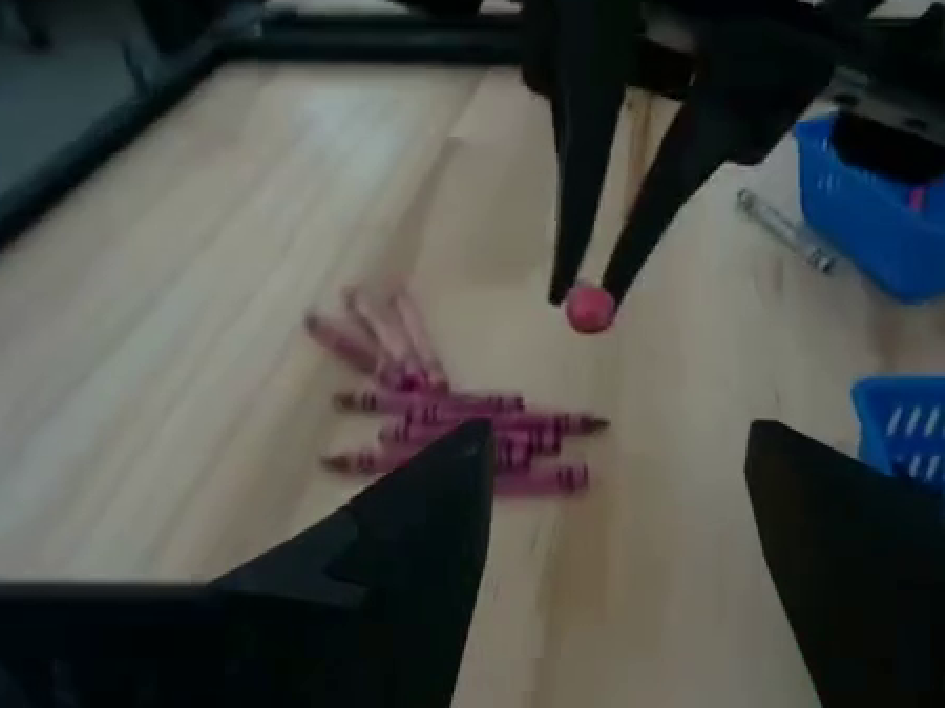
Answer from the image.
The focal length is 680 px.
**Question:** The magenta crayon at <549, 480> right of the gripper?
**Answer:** No.

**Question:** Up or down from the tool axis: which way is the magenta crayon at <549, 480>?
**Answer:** Down.

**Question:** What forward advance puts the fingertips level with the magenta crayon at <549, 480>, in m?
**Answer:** 0.151 m.

